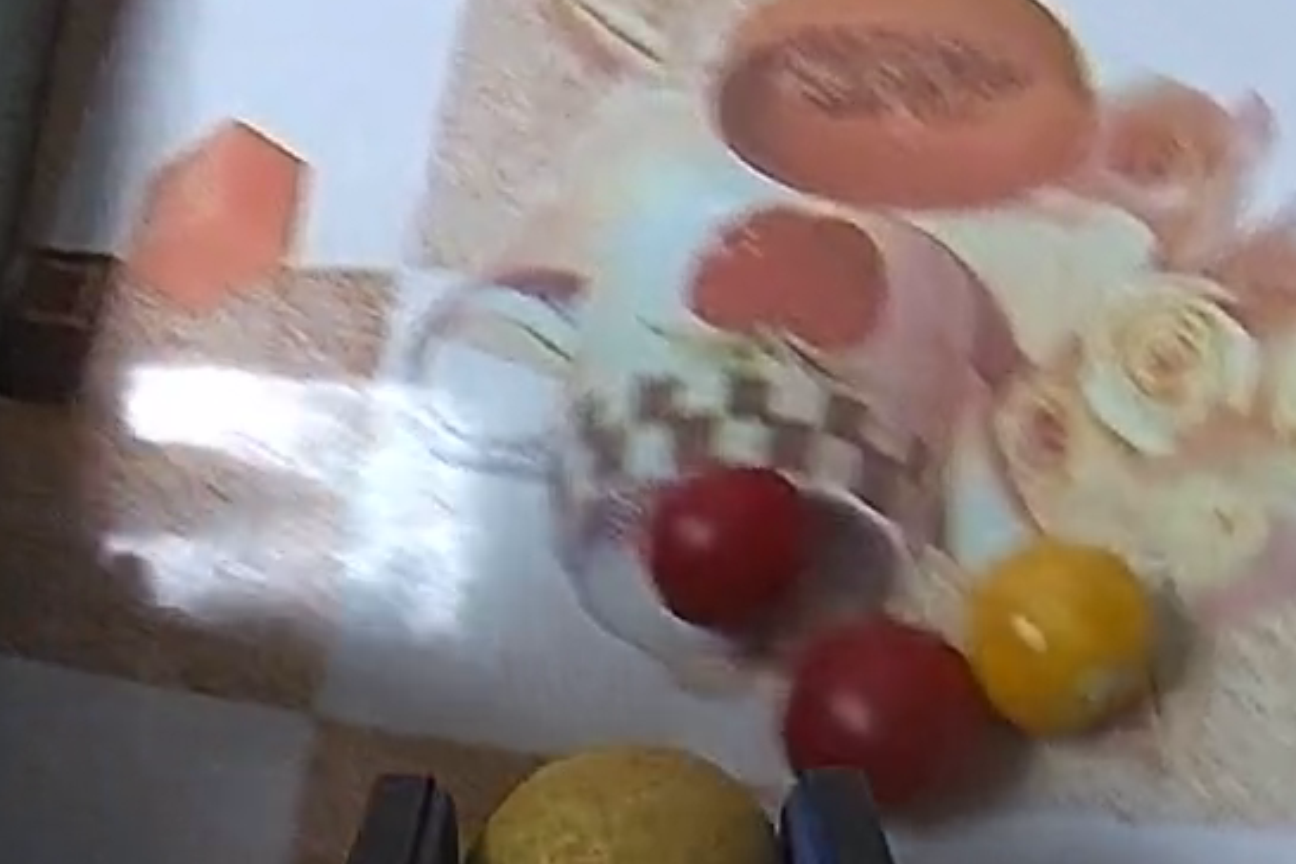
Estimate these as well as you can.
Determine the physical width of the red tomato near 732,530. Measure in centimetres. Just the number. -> 1.9
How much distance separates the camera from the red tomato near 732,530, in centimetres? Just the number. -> 16.8
